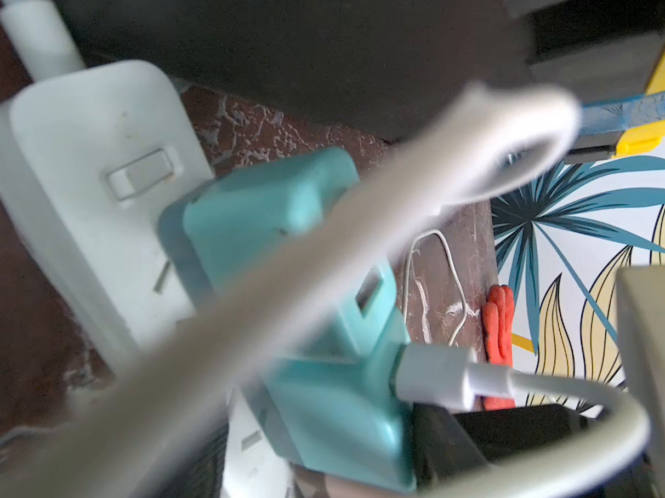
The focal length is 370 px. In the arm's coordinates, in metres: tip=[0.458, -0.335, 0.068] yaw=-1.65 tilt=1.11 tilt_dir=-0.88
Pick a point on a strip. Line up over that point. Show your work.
Strip: at (98, 176)
Where the gripper would land: (315, 404)
Offset right in the picture: about -0.047 m
Offset up in the picture: about 0.051 m
Picture right, in the arm's axes = (cos(yaw), sin(yaw)) = (cos(-1.65), sin(-1.65)) = (-0.079, -0.997)
Picture up, in the arm's axes = (-sin(yaw), cos(yaw)) = (0.997, -0.079)
Move = offset right * picture right + offset up * picture up = -0.047 * (-0.079, -0.997) + 0.051 * (0.997, -0.079) = (0.055, 0.043) m
New position = tip + move = (0.458, -0.335) + (0.055, 0.043) = (0.513, -0.292) m
Length of the move = sqrt(0.055^2 + 0.043^2) = 0.070 m
Lined up to begin with (within 0.02 m)? 0.070 >= 0.02, so no
